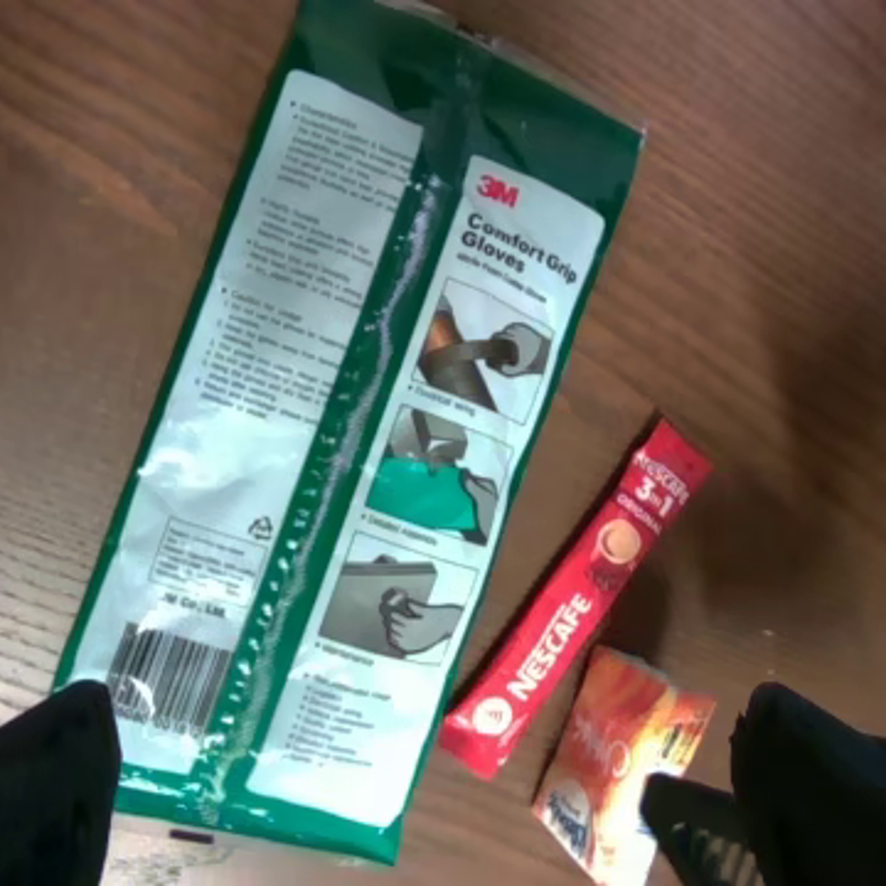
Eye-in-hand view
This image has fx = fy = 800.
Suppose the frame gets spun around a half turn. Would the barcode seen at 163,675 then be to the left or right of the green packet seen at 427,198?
right
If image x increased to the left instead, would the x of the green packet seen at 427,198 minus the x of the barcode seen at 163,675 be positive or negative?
negative
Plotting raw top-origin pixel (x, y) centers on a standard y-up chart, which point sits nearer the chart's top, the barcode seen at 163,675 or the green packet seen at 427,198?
the barcode
